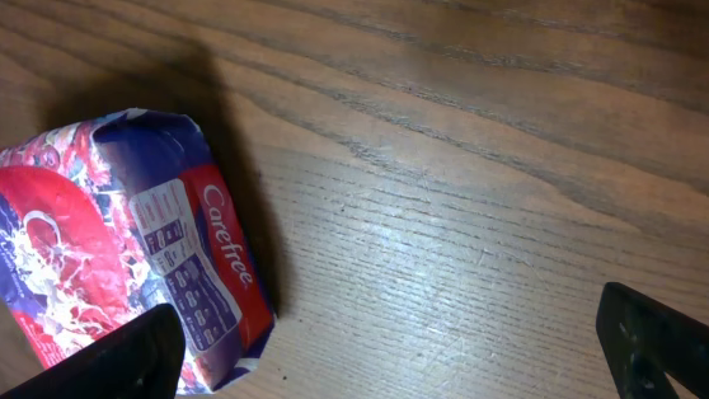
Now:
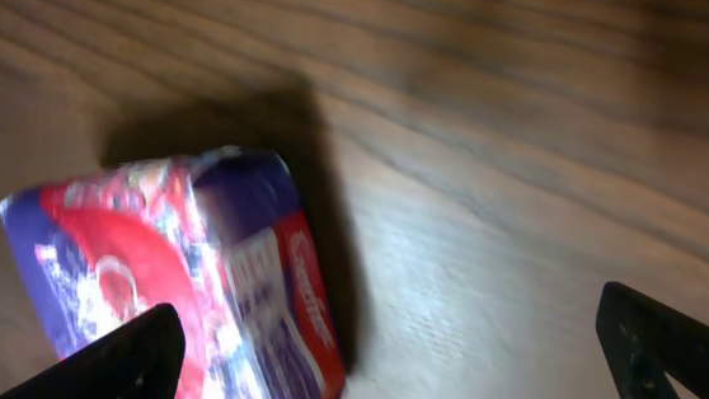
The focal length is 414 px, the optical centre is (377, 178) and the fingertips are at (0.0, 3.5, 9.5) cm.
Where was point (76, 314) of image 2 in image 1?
[16, 267]
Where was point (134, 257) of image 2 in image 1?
[55, 208]
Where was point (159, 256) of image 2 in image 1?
[75, 204]
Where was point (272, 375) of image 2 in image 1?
[184, 303]
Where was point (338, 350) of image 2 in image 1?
[259, 288]
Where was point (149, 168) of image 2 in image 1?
[63, 129]
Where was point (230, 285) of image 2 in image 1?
[137, 225]
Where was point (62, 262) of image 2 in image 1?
out of view
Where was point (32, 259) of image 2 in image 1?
out of view
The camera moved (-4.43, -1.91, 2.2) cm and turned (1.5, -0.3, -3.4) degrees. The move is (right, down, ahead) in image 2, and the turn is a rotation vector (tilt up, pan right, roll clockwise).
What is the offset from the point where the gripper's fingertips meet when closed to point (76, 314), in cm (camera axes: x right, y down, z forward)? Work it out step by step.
In image 1: (16, 267)
Lens distortion: small
With the camera's turn undone = (16, 267) rotated by (-1.5, 0.3, 3.4) degrees = (13, 256)
Shift in x = 13 - 76 = -63 px
Pixels from centre = 13 - 377 = -364 px
Depth = (focal length · move right - pixels from centre · move ahead) / shift = (414 · (-4.43) - (-364) · 2.2) / (-63) = (-1834.02 - (-800.8)) / (-63) = -1033.22 / (-63) = 16.4 cm
Right of the camera ≈ -12.1 cm
Down from the camera ≈ 5.4 cm
Offset = (right, down, depth) - fingertips = (-12.1, 5.4, 16.4) - (0.0, 3.5, 9.5) = (-12.1, 1.9, 6.9) cm
Between the fingers? no
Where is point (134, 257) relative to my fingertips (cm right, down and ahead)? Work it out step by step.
In image 1: (55, 208)
Lens distortion: small
With the camera's turn undone = (55, 208) rotated by (-1.5, 0.3, 3.4) degrees = (56, 200)
Shift in x = 56 - 134 = -78 px
Pixels from centre = 56 - 377 = -321 px
Depth = (focal length · move right - pixels from centre · move ahead) / shift = (414 · (-4.43) - (-321) · 2.2) / (-78) = (-1834.02 - (-706.2)) / (-78) = -1127.82 / (-78) = 14.5 cm
Right of the camera ≈ -8.7 cm
Down from the camera ≈ 2.8 cm
Offset = (right, down, depth) - fingertips = (-8.7, 2.8, 14.5) - (0.0, 3.5, 9.5) = (-8.7, -0.7, 5.0) cm
Between the fingers? no
